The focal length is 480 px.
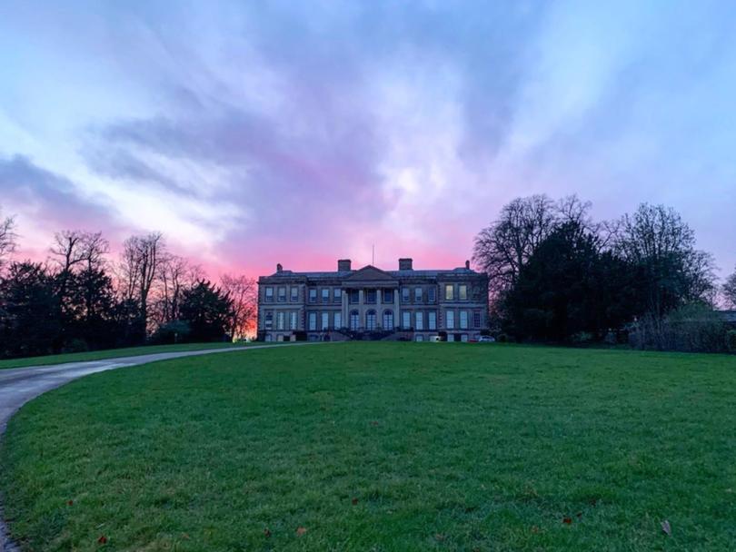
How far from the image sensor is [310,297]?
74.4 metres

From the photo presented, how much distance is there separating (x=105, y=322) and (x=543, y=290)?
41.0 metres

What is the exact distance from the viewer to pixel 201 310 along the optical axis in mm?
57406

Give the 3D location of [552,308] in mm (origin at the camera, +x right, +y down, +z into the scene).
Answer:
(14637, 2566, 38562)

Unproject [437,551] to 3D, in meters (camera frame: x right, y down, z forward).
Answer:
(0.50, 1.97, 3.47)

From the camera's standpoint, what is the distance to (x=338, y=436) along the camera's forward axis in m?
6.86

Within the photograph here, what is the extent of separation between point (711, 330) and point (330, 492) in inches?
1098

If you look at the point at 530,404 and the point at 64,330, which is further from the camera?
the point at 64,330

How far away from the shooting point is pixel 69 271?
1881 inches

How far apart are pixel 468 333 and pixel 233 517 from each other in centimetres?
6720

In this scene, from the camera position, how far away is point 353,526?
153 inches

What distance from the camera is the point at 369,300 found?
237ft

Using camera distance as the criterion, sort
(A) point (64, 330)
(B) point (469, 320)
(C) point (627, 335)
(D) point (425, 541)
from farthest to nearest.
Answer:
(B) point (469, 320) → (A) point (64, 330) → (C) point (627, 335) → (D) point (425, 541)

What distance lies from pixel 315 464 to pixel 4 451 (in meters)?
4.69

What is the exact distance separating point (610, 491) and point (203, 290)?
58032mm

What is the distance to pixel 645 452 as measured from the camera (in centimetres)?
591

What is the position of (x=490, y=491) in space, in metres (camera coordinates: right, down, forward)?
(1.18, 2.08, 4.68)

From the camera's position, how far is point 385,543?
362 centimetres

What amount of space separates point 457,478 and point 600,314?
3582 cm

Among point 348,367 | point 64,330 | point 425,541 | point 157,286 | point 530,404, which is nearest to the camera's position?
point 425,541

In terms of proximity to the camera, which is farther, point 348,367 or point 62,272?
point 62,272

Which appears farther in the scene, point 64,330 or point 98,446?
point 64,330

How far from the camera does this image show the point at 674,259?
37094 millimetres
